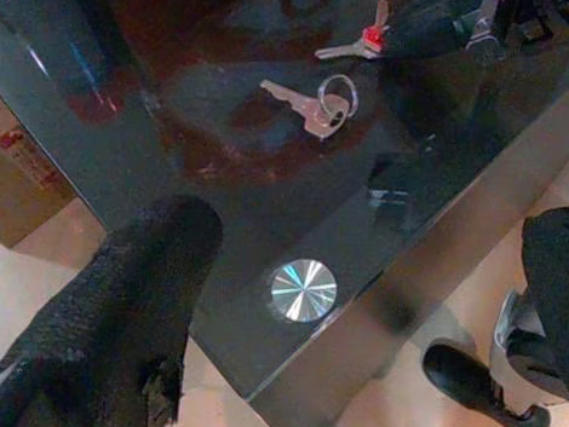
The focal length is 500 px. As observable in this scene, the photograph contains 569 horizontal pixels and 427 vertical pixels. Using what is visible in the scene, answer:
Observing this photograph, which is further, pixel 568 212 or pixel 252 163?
pixel 252 163

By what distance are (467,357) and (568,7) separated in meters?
0.618

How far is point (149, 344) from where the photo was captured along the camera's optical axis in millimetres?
73

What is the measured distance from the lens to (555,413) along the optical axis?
66.0 centimetres

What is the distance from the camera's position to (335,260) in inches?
8.82

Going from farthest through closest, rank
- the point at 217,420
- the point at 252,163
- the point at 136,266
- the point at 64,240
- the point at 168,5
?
the point at 64,240 > the point at 217,420 > the point at 168,5 > the point at 252,163 > the point at 136,266

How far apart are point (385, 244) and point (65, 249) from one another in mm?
740

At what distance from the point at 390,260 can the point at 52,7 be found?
27.1cm

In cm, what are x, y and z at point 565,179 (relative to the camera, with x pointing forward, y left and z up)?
(79.1, -47.5, 5.6)

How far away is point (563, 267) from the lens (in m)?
0.083

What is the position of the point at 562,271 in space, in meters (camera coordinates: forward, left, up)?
(0.083, -0.049, -0.010)

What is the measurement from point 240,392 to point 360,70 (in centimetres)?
17.5

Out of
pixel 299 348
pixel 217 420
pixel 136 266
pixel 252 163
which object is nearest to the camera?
pixel 136 266

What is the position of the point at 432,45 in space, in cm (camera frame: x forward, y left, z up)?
(23.3, -7.3, 8.3)

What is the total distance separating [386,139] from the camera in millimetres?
247

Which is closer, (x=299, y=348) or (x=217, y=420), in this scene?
(x=299, y=348)

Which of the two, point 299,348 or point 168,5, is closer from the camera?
point 299,348

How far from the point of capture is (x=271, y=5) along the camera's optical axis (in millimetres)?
302

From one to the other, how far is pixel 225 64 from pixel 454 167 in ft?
0.465

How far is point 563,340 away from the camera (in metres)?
0.080

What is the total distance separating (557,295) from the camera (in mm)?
83

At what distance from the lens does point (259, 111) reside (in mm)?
264

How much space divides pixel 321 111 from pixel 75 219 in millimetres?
717
